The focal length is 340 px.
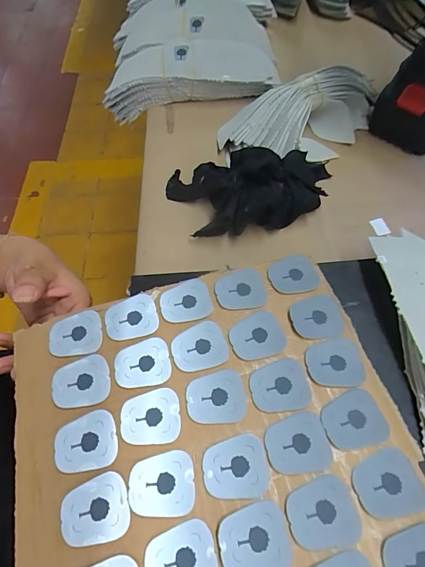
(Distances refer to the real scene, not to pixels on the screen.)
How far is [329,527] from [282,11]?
2.159 feet

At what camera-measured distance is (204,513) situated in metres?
0.198

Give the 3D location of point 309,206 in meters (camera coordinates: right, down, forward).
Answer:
(0.092, -0.073, 0.322)

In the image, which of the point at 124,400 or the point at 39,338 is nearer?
the point at 124,400

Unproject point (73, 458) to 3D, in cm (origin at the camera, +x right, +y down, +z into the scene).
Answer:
(-8.7, 10.9, 21.4)

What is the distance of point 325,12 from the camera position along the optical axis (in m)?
0.522

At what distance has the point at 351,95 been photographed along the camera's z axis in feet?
1.258

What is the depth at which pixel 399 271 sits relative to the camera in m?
0.252

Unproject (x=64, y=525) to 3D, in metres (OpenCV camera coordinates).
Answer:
(-0.085, 0.140, 0.197)

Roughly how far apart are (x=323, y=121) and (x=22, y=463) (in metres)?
0.433

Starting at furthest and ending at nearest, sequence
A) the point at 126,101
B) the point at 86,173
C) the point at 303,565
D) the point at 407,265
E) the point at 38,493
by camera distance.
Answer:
the point at 86,173 → the point at 126,101 → the point at 407,265 → the point at 38,493 → the point at 303,565

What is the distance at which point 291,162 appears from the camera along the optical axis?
0.314 metres

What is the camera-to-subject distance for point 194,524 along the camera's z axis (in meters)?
0.196

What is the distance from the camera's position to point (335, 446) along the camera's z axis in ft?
0.701

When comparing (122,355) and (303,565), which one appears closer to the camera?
(303,565)

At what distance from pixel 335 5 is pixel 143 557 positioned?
0.699m

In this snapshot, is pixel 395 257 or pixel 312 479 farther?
pixel 395 257

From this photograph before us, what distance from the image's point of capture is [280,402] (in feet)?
0.743

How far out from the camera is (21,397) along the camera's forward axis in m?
0.240

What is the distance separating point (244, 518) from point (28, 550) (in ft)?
0.411

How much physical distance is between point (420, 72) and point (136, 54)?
0.326 meters

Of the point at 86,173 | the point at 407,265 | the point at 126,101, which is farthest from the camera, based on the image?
the point at 86,173

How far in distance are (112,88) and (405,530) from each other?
0.492 meters
